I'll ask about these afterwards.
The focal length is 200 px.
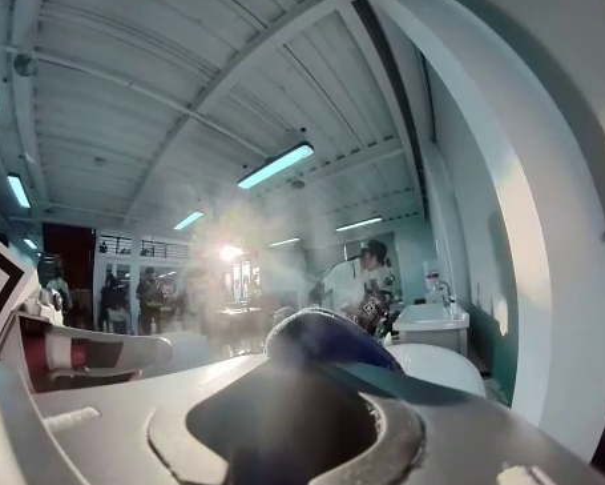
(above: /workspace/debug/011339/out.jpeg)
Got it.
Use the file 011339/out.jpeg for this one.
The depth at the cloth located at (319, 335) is 0.10 meters.
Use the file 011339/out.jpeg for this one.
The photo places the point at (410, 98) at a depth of 1.56 meters.
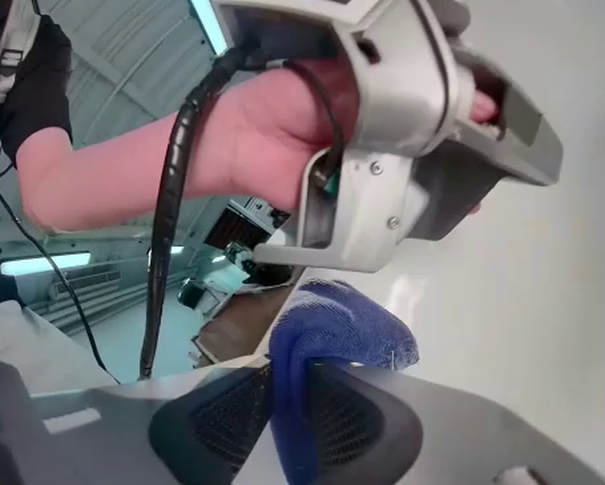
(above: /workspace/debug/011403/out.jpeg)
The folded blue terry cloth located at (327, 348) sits 0.08 meters from the camera.
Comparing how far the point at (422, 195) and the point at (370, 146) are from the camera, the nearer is the point at (370, 146).
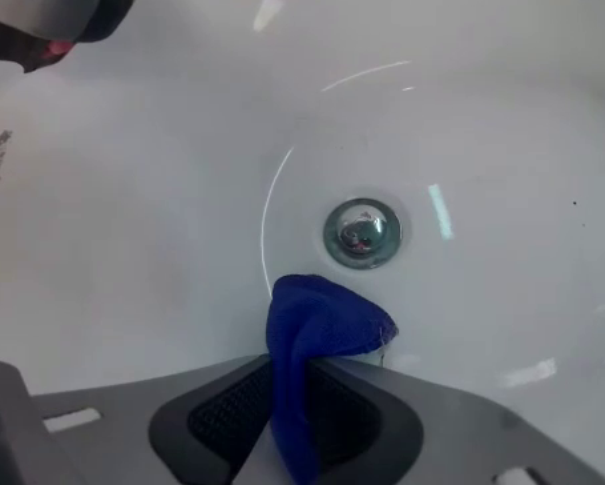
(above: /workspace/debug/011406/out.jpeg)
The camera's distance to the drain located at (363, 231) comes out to 0.17 meters.
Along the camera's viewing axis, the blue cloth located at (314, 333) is 0.10 meters out.
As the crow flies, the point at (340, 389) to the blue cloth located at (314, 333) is 0.03 meters.
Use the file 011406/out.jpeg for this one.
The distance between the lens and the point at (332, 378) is 0.07 meters.
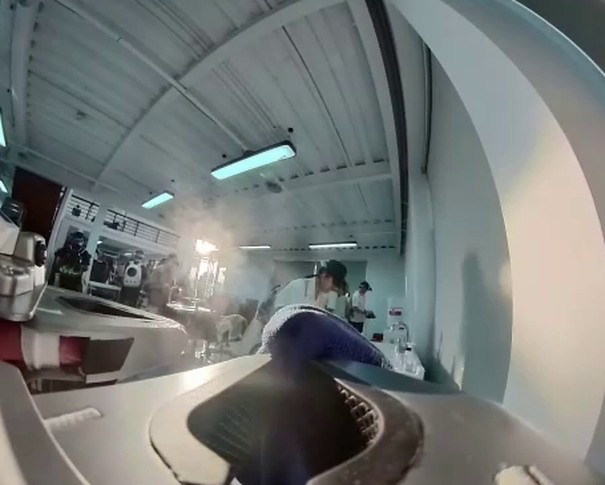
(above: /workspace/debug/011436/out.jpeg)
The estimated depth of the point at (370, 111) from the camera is 1.79 meters.
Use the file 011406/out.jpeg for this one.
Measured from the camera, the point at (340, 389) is 0.07 meters away.
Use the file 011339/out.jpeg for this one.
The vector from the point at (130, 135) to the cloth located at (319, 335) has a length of 2.88 meters.
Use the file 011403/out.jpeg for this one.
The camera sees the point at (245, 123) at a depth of 0.09 meters.
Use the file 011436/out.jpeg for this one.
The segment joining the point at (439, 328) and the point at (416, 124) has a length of 1.69 meters.
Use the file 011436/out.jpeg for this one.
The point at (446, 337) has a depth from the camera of 1.03 meters.
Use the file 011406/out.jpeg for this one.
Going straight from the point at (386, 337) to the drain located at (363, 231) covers 0.09 meters.
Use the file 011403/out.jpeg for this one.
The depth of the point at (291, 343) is 0.08 meters.
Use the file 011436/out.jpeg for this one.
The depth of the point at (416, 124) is 1.53 meters.
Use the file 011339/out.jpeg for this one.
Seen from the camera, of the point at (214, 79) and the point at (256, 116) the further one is the point at (256, 116).
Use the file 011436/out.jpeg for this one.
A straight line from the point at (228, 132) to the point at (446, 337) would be 2.54 meters long.
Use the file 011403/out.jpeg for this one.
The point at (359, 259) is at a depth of 0.10 meters.
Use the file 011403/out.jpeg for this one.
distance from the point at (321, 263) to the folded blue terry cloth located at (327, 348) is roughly 0.04 meters
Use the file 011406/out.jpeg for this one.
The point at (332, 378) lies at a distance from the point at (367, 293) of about 0.09 meters.
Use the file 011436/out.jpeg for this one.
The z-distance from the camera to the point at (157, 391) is 0.05 meters.
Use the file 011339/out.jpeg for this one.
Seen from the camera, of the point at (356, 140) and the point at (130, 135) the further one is the point at (356, 140).
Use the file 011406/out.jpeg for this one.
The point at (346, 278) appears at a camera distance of 0.16 meters.
